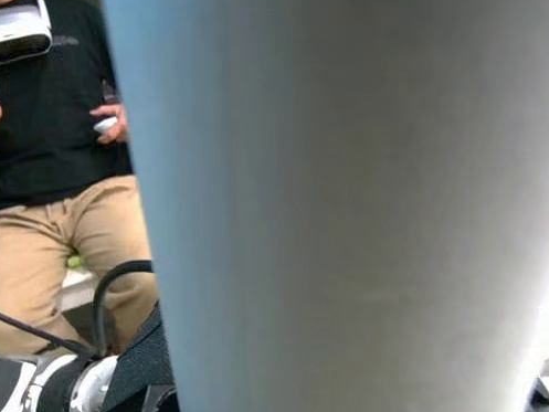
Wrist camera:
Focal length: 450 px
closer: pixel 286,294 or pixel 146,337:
pixel 286,294
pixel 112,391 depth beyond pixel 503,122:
3 centimeters
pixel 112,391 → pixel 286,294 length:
4 centimeters
